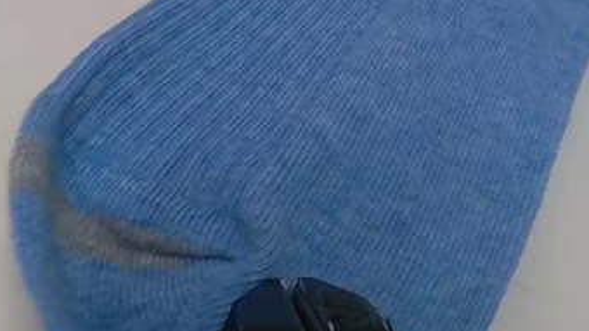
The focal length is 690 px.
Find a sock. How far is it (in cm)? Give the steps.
Position in the image: (340, 104)
Edge pixels: (111, 29), (526, 234)
Size in the image = √((526 − 111)² + (234 − 29)²) = 463 px
Actual size ≈ 7.7 cm
Distance = focal length × actual size / size in the image = 690 × 7.7 / 463 = 11.5 cm
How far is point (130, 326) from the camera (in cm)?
9.0
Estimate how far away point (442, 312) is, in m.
0.101
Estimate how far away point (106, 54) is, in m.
0.113
